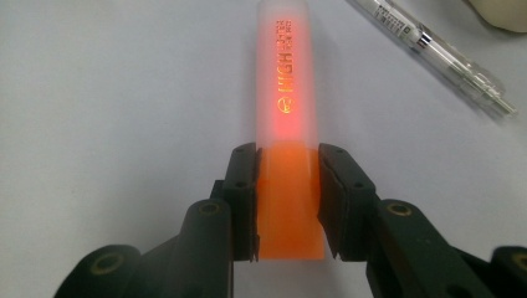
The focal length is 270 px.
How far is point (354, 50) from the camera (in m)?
0.15
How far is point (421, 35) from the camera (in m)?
0.14
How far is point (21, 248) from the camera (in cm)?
12.6
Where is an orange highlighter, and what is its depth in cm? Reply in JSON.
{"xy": [287, 188], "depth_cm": 7.9}
